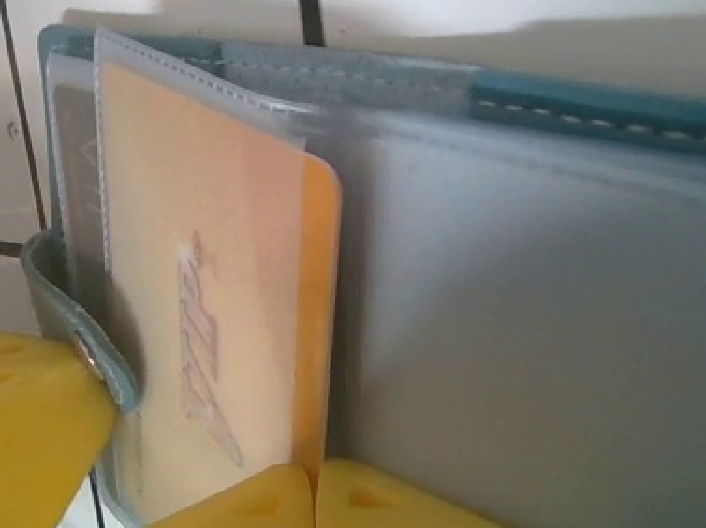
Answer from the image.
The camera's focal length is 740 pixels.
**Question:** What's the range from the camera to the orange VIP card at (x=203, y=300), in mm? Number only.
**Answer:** 98

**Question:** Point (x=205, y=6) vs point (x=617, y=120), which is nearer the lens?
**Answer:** point (x=617, y=120)

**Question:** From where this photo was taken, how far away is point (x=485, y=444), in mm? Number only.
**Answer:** 74

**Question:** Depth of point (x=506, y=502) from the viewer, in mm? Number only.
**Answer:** 74

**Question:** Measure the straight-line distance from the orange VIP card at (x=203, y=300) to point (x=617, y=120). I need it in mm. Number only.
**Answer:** 58

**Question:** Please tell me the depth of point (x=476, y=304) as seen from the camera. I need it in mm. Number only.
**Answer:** 69

